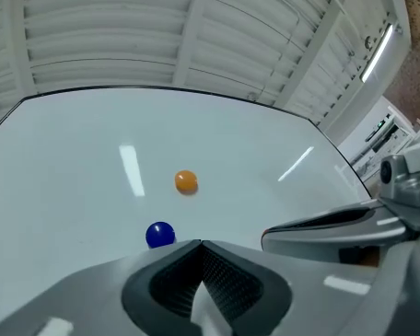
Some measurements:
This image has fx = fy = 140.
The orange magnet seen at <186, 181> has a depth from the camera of 168 millimetres.
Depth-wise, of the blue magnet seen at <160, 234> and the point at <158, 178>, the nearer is the blue magnet seen at <160, 234>.
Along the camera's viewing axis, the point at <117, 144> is 185 millimetres out.
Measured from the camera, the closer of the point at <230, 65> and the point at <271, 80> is the point at <230, 65>.
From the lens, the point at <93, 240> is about 101 millimetres away.
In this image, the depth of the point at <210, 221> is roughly 155 millimetres.
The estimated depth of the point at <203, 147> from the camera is 234 millimetres.
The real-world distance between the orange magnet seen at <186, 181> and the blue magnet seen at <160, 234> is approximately 70 millimetres.
